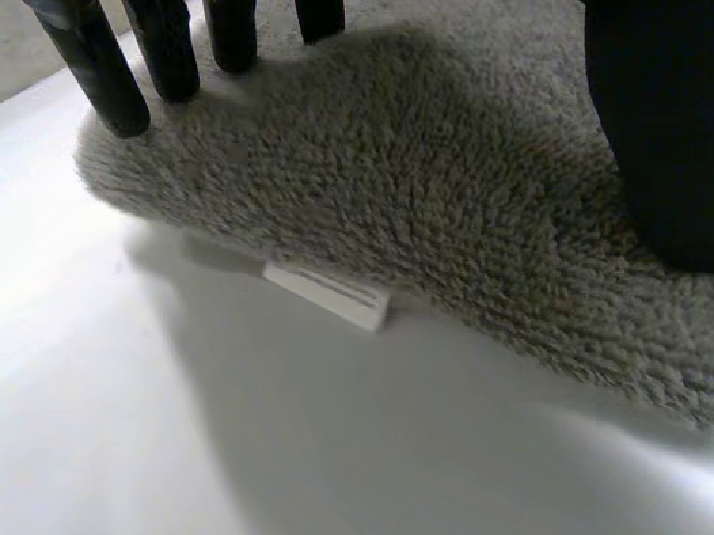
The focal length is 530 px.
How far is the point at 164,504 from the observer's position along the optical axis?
0.708ft

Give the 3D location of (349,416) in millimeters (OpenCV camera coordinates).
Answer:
(-3, 64, 230)

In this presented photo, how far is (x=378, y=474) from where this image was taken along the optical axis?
0.699 ft

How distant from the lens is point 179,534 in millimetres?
207

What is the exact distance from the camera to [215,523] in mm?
208

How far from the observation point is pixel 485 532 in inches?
7.60

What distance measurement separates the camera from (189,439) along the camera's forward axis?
233mm

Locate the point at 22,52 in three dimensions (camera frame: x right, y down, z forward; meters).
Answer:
(-0.376, -0.242, 0.575)

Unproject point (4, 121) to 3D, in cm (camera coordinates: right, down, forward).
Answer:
(-34.7, -14.4, 50.4)

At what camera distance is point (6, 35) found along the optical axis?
0.561 metres

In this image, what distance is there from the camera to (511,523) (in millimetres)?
194

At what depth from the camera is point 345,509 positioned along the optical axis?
0.206 meters
